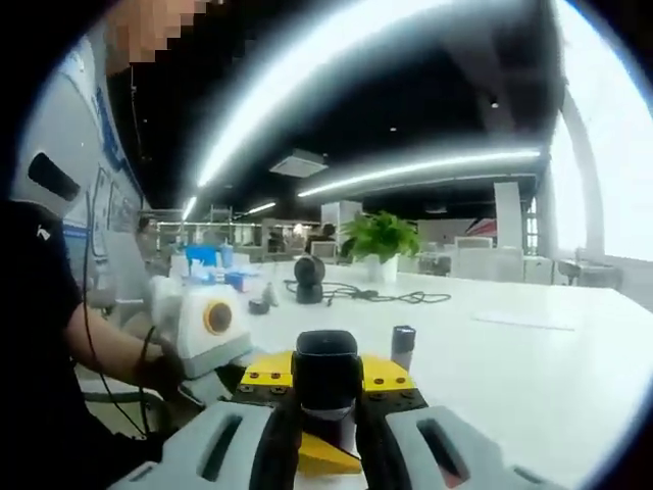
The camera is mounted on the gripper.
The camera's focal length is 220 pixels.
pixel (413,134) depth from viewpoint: 270 cm
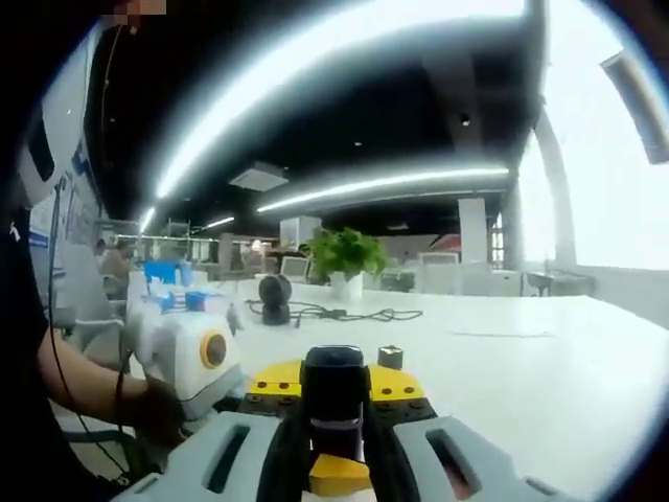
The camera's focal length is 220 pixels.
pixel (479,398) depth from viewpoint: 21 cm
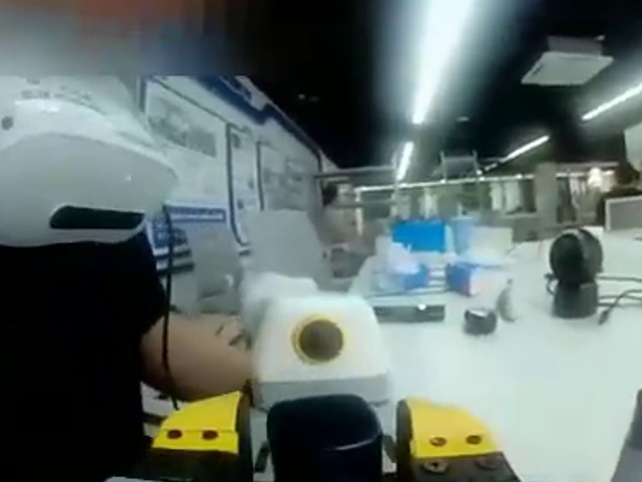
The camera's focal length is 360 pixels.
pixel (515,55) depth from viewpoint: 293 cm
